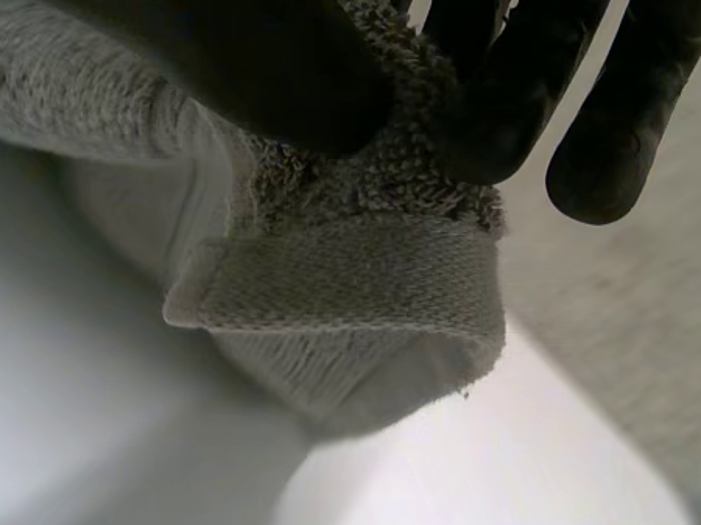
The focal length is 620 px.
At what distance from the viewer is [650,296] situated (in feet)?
2.07

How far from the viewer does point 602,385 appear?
0.68 meters

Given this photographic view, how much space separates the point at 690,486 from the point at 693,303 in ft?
0.69

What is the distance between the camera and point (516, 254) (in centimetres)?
68.2

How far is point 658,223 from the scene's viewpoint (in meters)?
0.61

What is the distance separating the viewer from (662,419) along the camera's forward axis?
0.65 meters

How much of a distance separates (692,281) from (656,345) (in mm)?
80

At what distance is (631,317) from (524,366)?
155 mm

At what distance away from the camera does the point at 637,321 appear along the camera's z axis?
64.2 cm

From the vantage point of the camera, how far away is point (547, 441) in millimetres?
520

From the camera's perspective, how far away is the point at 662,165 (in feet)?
1.90

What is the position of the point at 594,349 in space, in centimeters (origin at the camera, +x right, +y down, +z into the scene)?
(27.2, 9.8, 67.1)

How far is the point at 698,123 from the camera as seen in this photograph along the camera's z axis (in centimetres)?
56.8

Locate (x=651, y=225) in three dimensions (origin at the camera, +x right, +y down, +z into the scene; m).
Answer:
(0.313, -0.038, 0.612)

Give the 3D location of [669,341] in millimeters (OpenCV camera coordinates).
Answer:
(339, 85, 632)
